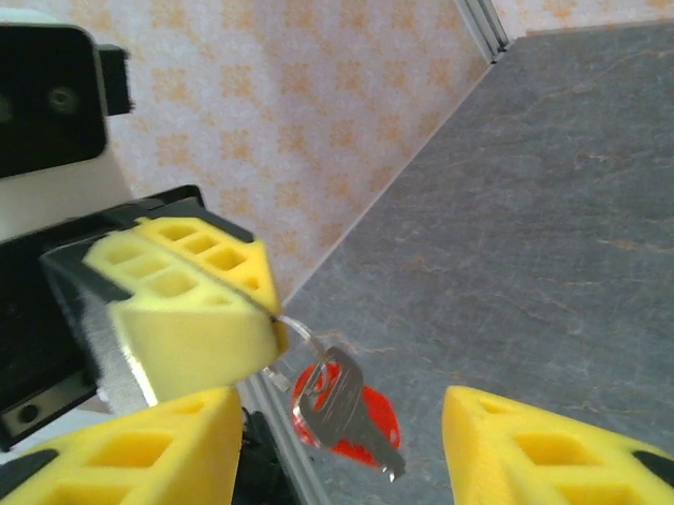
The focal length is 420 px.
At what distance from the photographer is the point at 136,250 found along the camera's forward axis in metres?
0.12

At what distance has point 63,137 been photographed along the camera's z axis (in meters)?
0.13

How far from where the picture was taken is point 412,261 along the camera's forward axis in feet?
1.89

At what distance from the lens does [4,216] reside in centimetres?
12.9

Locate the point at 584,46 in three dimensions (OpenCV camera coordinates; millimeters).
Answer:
(359, -299, 597)

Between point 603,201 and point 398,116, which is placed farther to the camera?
point 398,116

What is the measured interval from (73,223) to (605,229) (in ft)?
1.51

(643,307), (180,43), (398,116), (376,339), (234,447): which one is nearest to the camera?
(234,447)

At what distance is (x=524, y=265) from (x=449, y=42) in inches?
19.59

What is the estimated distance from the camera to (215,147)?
65.3cm

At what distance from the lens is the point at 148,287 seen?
0.355ft

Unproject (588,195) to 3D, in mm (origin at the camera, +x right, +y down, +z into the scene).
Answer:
(278, -63, 457)

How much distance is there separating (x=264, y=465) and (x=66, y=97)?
18.48 inches

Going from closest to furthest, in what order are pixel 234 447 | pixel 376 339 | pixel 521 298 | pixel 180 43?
1. pixel 234 447
2. pixel 521 298
3. pixel 376 339
4. pixel 180 43

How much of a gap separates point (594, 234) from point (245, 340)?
0.43 meters

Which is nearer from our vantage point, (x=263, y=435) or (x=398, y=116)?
(x=263, y=435)

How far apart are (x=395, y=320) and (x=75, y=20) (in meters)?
0.55

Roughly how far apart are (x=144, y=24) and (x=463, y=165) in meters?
0.48

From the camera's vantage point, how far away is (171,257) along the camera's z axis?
121 millimetres

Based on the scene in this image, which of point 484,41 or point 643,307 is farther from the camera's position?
point 484,41

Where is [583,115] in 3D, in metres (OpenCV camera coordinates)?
(0.315, -0.176, 0.527)

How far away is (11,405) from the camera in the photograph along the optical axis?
0.450ft

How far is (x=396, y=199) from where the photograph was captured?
2.231 feet
